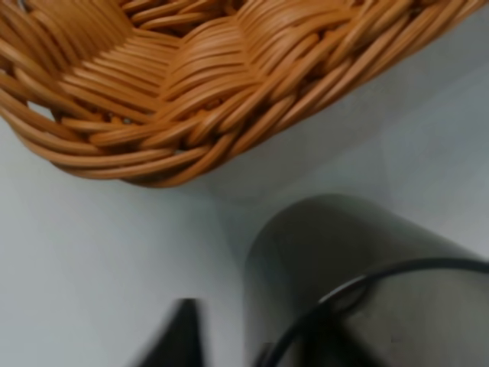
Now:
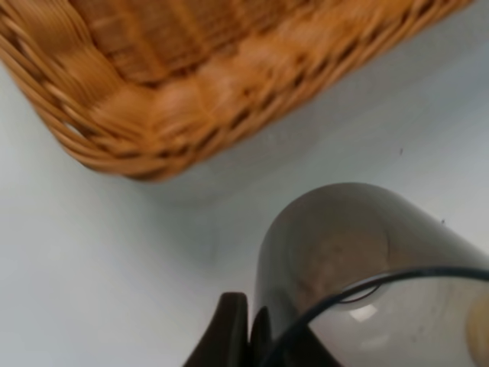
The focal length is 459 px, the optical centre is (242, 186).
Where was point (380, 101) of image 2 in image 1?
out of view
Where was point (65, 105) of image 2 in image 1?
[19, 71]
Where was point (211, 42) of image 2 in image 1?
out of view
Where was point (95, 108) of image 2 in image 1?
[75, 74]
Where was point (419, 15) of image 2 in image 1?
out of view
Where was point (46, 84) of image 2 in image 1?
out of view
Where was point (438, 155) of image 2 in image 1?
out of view
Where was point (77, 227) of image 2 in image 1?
[90, 225]
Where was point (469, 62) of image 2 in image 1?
out of view
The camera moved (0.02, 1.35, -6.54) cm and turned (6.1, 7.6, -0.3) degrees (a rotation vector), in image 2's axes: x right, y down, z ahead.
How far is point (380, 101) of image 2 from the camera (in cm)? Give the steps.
Same point in image 1: out of view, so can't triangulate
Estimated depth: about 25.9 cm
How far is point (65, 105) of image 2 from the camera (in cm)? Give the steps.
Same point in image 1: (19, 71)
Lens distortion: small
With the camera's turn undone = (19, 71) rotated by (-6.1, -7.6, 0.3) degrees = (-55, 114)
Parallax in x = -55 - 65 = -120 px
Pixels from centre = -55 - 242 = -297 px
Depth = (focal length * move right - pixels from centre * move ahead) / parallax = (459 * 0.02 - (-297) * (-6.54)) / (-120) = (9.18 - 1942.38) / (-120) = -1933.2 / (-120) = 16.1 cm
